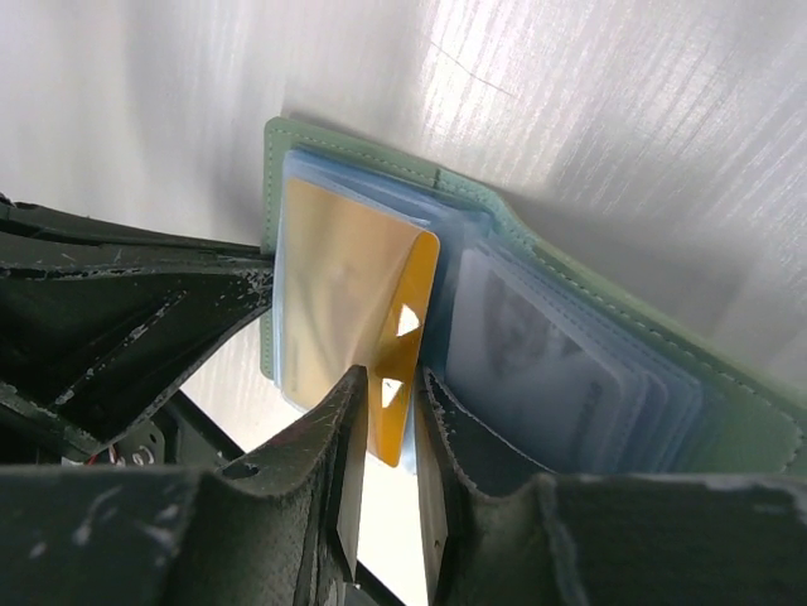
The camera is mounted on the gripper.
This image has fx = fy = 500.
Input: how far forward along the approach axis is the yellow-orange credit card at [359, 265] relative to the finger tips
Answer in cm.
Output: 1.7 cm.
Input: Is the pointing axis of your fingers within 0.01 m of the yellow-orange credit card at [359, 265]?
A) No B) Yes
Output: A
